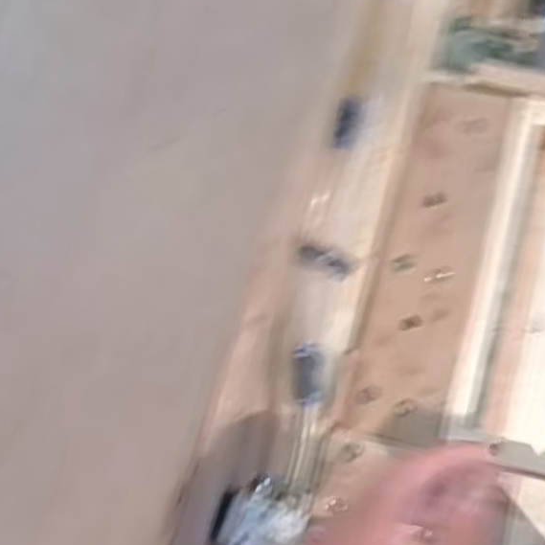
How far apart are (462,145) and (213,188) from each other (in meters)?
0.203

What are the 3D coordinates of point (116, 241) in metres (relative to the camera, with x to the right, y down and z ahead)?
(-0.097, -0.019, 0.502)

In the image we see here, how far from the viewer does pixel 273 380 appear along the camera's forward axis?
1.767ft

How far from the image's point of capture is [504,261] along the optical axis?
0.556 metres

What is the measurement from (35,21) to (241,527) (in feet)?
1.240

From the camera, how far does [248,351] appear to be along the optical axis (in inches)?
20.47

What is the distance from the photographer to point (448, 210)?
0.564 metres

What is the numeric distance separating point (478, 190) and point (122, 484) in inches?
13.07

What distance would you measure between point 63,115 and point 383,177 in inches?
8.97

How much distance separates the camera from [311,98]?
1.791 feet

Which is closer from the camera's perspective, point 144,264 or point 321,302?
point 144,264

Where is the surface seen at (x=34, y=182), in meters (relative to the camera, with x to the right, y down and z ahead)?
(-0.152, -0.058, 0.524)

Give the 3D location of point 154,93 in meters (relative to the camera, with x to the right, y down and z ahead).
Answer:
(-0.076, -0.121, 0.531)

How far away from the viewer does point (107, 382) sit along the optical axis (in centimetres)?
47.7

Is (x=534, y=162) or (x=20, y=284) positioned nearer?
(x=20, y=284)

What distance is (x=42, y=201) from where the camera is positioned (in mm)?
519

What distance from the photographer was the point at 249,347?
0.520 metres

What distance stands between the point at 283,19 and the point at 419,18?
13.0cm

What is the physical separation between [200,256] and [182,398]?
3.63 inches

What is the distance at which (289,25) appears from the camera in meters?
0.537
